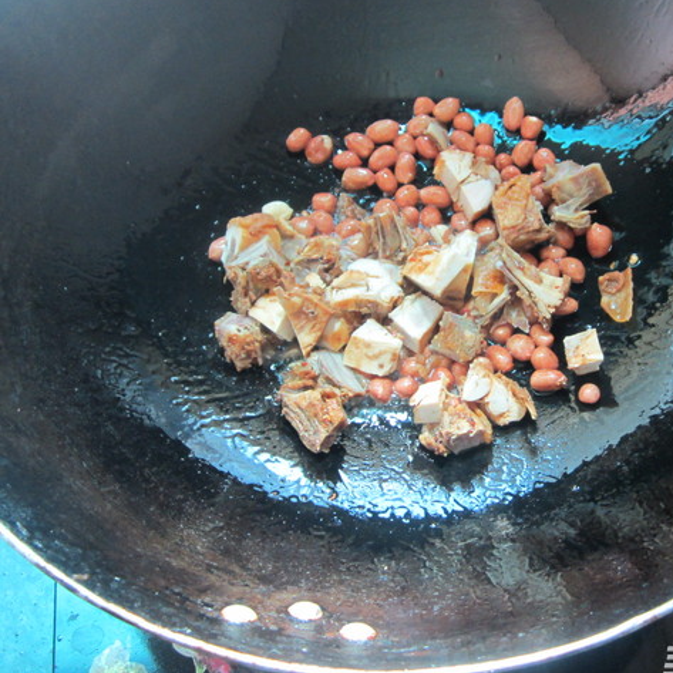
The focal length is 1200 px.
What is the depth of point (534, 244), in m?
0.494
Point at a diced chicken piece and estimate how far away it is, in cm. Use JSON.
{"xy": [534, 285], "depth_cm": 47.4}
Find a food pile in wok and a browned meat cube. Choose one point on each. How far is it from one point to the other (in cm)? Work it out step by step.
Food pile in wok: at (423, 278), depth ≈ 47.3 cm
Browned meat cube: at (520, 214), depth ≈ 48.5 cm
Offset across the image ≈ 4.7 cm
Depth offset = 48.5 − 47.3 = 1.2 cm
Total distance = √(offset across the image² + depth offset²) = √(4.7² + 1.2²) = 4.9 cm
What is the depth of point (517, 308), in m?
0.478
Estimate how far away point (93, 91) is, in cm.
46.4
